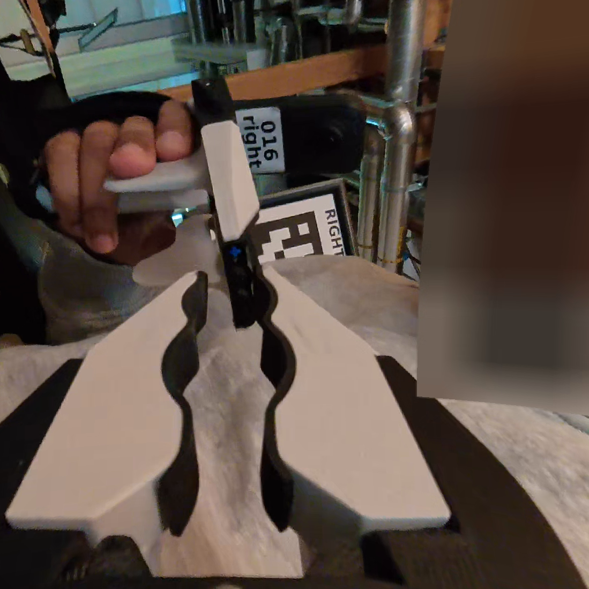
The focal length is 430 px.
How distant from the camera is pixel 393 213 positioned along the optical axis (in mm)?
2954

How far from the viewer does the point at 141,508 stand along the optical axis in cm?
6.2

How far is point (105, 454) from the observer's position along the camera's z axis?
68mm

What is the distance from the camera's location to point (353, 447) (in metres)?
0.076

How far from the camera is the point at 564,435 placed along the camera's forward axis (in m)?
0.241

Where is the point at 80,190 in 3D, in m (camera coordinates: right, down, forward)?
(-0.108, -0.051, 0.206)

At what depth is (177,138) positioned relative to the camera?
0.188 m

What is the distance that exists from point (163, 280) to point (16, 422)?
0.124 metres

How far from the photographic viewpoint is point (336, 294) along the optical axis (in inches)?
12.75

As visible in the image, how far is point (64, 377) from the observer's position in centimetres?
8.3

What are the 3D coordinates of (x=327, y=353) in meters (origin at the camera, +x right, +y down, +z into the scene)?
(0.007, 0.014, 0.098)

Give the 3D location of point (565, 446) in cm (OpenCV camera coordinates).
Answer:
(13.5, 7.9, 23.6)

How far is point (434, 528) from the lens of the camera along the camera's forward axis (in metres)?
0.065
